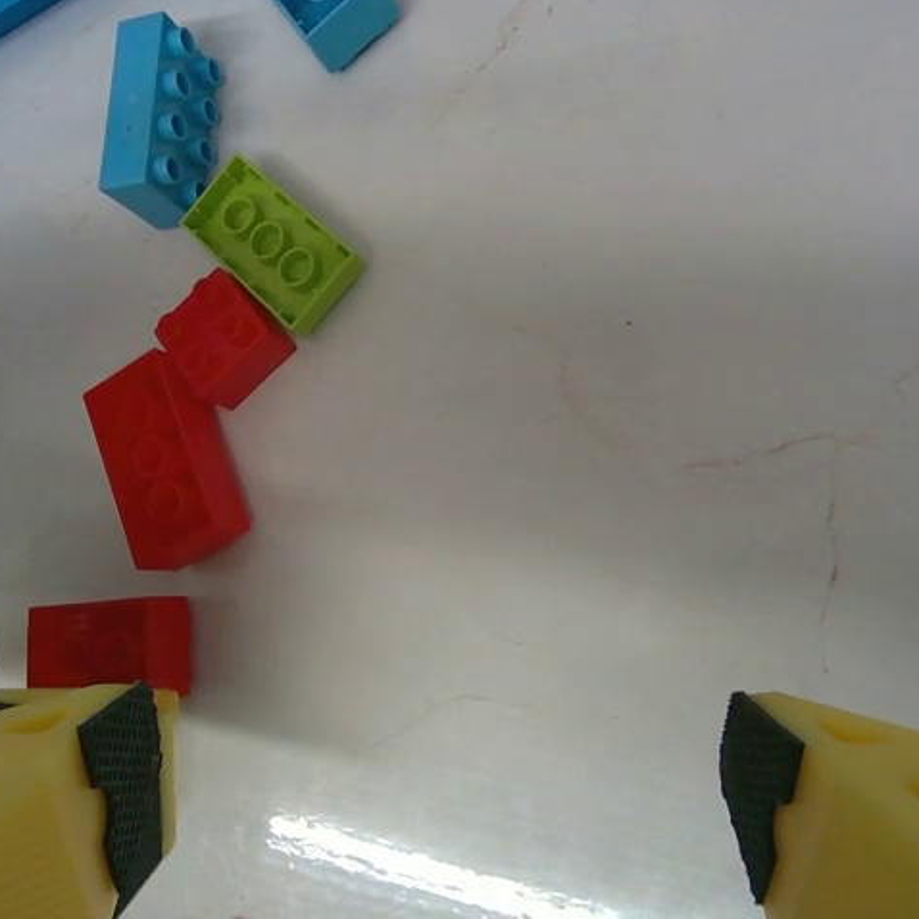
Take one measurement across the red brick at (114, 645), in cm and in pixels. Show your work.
Physical span ~ 5.2 cm
Edges: (27, 645), (193, 645)
Apparent span = 193 - 27 = 166 px
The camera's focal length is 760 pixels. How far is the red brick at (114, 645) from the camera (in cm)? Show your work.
Depth = focal length * physical span / apparent span = 760 * 5.2 / 166 = 23.8 cm
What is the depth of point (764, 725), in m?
0.08
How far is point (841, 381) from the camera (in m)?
0.19
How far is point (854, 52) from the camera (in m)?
0.21
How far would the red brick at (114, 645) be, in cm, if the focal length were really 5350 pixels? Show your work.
Depth = focal length * physical span / apparent span = 5350 * 5.2 / 166 = 167.6 cm
